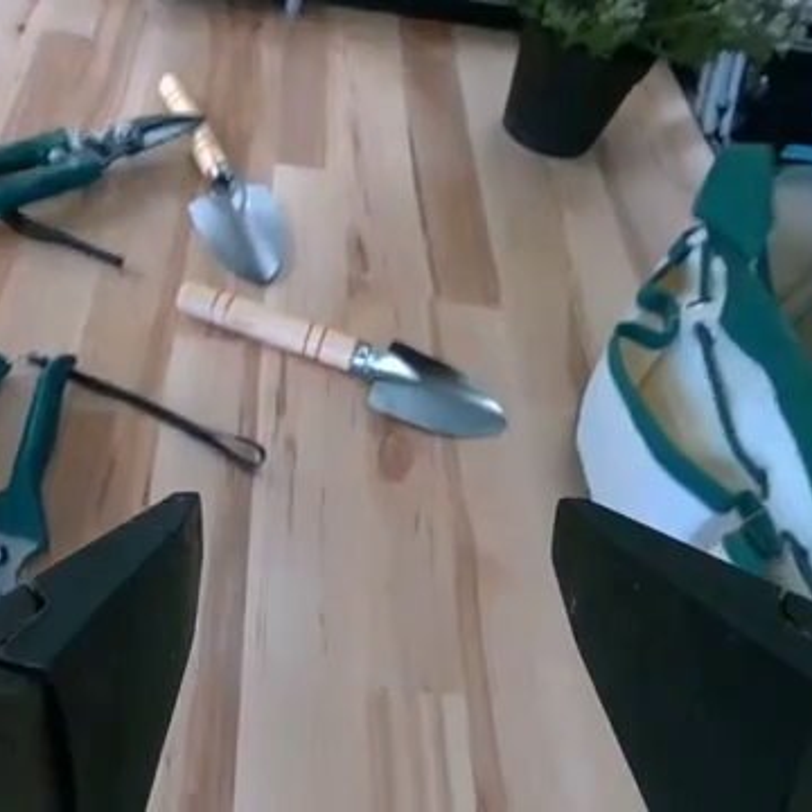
> To push the trowel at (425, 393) toward the wooden handle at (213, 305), should I put my hand on the right or left side of the trowel, as seen from the camera?
[A] left
[B] right
B
> In an unmirrored copy of the camera image, which side of the trowel would the wooden handle appear on: left or right?
[A] left
[B] right
A
